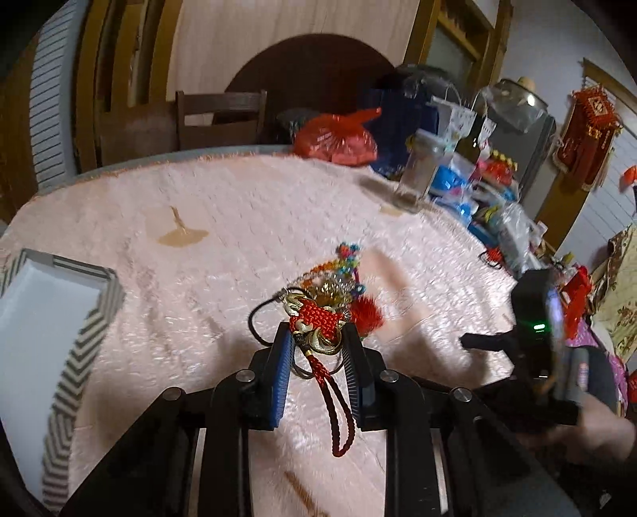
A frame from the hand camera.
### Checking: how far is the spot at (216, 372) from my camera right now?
17.8 centimetres

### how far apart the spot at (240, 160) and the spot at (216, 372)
50.6 centimetres

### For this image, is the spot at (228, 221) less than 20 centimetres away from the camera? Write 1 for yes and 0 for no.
0

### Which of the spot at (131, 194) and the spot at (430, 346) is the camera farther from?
the spot at (131, 194)

